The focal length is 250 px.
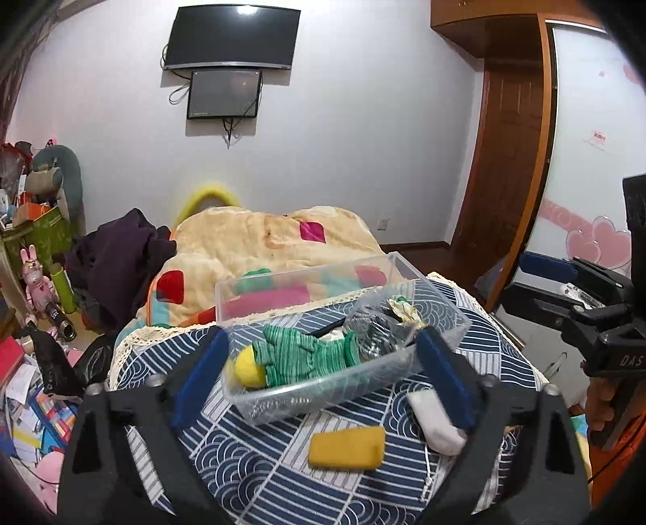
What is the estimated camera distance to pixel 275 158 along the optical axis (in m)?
1.387

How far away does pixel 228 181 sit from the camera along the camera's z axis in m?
1.348

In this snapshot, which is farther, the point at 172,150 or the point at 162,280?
the point at 172,150

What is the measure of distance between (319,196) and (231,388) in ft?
5.098

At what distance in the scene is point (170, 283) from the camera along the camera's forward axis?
517mm

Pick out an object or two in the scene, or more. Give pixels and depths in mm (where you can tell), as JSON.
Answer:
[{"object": "yellow sponge", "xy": [346, 447], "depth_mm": 161}, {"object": "blue patterned cloth", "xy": [259, 465], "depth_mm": 164}, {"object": "clear plastic bin", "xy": [440, 297]}, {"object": "dark purple garment", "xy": [121, 259], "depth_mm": 460}, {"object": "wooden wardrobe", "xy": [509, 162], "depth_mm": 1511}, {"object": "cream blanket", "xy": [259, 238], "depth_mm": 704}]

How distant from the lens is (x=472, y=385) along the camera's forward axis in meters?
0.068

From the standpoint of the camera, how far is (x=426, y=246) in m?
2.278

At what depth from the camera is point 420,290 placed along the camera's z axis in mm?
307

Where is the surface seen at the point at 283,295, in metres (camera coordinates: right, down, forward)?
(-0.053, 0.043, 0.316)

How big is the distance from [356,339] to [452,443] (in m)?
0.146

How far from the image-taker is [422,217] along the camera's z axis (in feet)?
6.862

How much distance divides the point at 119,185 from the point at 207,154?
593 millimetres

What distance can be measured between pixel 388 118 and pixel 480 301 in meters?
1.477

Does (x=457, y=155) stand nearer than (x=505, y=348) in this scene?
No

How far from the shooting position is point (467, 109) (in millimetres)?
1691

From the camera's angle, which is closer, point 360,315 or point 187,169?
point 360,315

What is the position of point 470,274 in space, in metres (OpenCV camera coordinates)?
(1.286, 0.114, 1.917)
